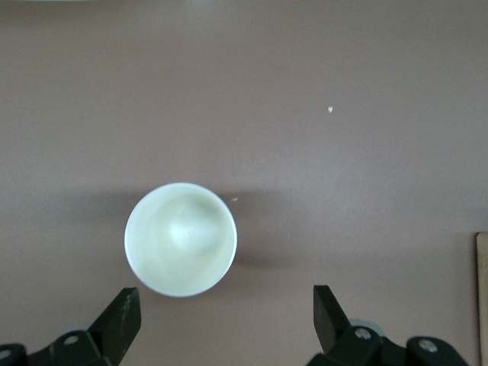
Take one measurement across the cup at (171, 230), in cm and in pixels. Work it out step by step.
Real size: about 7.6 cm
Opposite edges: (141, 200), (220, 279)
Apparent size = sqrt((220 - 141)^2 + (279 - 200)^2) = 112 px
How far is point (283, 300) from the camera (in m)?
0.272
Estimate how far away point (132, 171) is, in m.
0.281
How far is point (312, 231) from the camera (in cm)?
27.5
